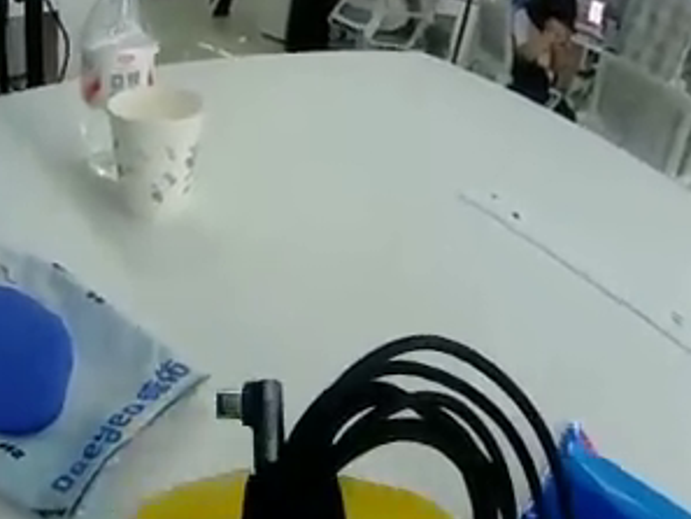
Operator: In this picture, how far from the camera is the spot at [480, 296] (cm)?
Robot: About 35.3 centimeters
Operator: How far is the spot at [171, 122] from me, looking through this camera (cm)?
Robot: About 29.7 centimeters
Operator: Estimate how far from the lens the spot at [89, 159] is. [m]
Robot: About 0.367 meters
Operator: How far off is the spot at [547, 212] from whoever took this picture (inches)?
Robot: About 20.0 inches
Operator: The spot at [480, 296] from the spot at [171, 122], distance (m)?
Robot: About 0.249 meters
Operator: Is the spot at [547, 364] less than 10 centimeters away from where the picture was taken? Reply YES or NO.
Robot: NO
